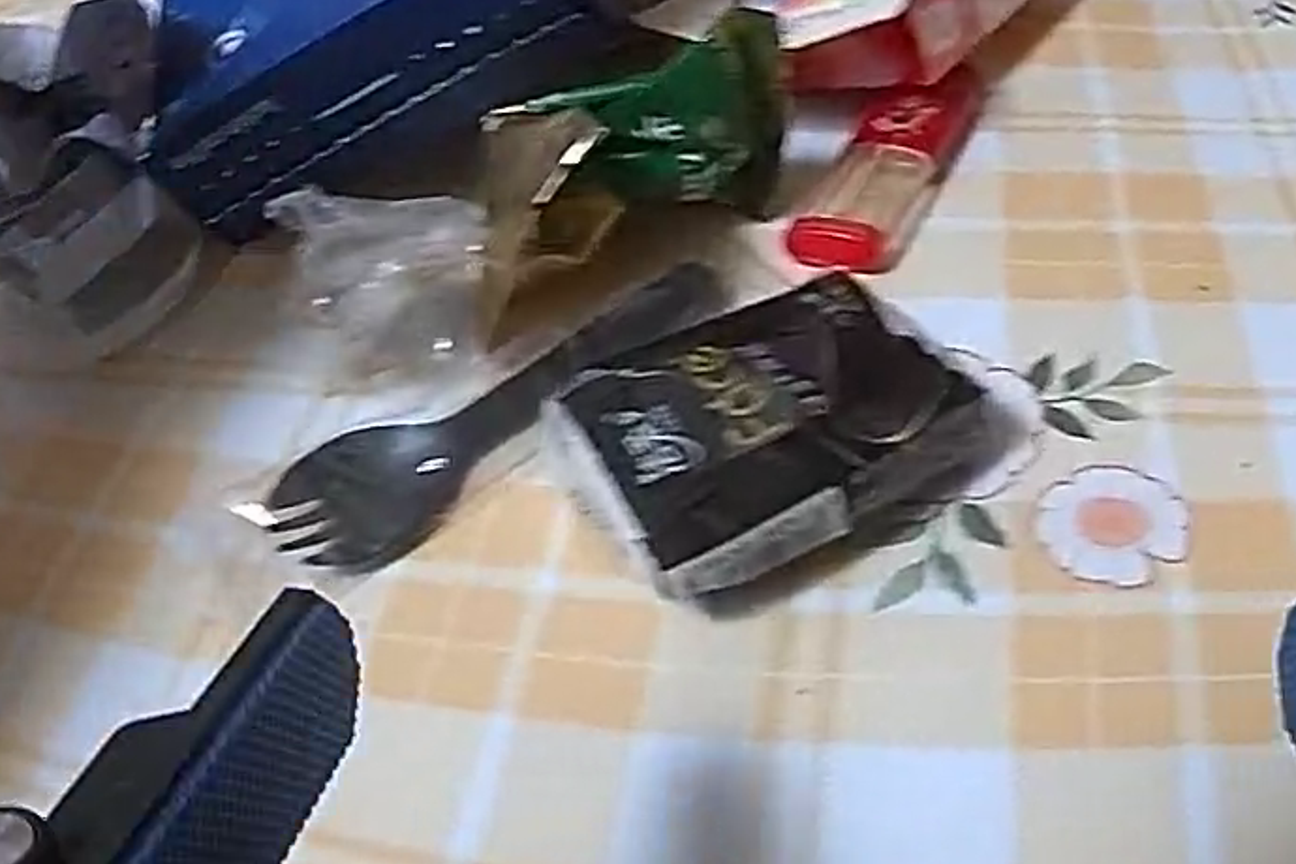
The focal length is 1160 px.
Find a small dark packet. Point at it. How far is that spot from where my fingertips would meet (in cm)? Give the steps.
Where the fingertips would meet: at (832, 599), depth ≈ 12.9 cm
Small dark packet: at (774, 427), depth ≈ 18.5 cm
Forward = object depth − fingertip depth = 18.5 − 12.9 = 5.6 cm
Right of the fingertips ≈ -0.9 cm
Down from the fingertips ≈ -1.3 cm
Distance = √(forward² + right² + down²) = √(5.6² + (-0.9)² + (-1.3)²) = 5.8 cm
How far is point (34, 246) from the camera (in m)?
0.233
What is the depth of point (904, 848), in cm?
14.6
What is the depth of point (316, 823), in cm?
15.0
